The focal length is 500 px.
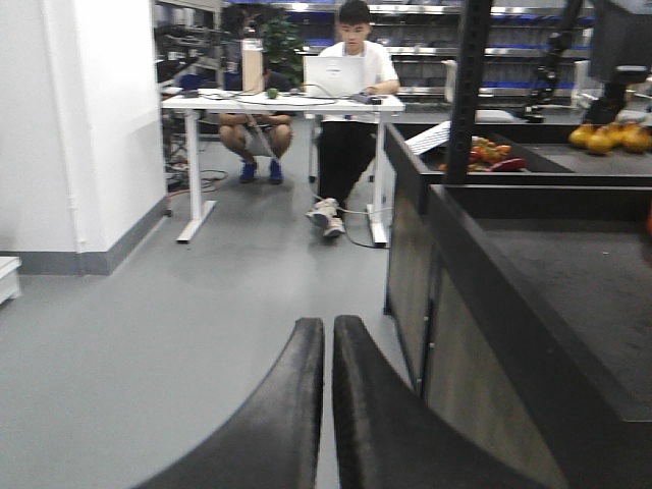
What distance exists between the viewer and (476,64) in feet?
3.40

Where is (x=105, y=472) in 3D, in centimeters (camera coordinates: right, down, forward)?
(-55.6, 62.7, 130.1)

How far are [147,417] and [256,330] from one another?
20.70 inches

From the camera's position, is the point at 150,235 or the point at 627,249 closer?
the point at 627,249

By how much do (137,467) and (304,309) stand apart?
0.90 meters

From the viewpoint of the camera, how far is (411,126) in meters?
1.81

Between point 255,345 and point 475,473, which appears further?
point 255,345

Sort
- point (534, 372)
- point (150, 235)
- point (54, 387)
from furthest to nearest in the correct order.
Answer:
point (150, 235), point (54, 387), point (534, 372)

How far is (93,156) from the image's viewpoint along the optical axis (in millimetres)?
2124

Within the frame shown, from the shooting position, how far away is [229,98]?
2632mm

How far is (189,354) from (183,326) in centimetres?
18.7

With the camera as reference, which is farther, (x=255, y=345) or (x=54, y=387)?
(x=255, y=345)

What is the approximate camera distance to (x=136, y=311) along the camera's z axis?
2.01m

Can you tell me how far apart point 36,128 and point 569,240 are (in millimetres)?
2017

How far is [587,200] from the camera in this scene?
3.531 ft

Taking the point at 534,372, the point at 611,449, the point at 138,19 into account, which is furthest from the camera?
the point at 138,19

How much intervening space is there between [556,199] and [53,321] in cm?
179.0

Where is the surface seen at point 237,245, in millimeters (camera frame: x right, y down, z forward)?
(-450, 92, 2660)

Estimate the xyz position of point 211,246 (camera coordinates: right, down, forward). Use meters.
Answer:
(-0.587, 0.097, 2.651)

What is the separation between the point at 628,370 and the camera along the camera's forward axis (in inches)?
22.87

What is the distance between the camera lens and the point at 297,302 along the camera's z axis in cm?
211.5

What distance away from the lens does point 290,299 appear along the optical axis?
6.992ft

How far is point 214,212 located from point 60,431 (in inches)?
72.78
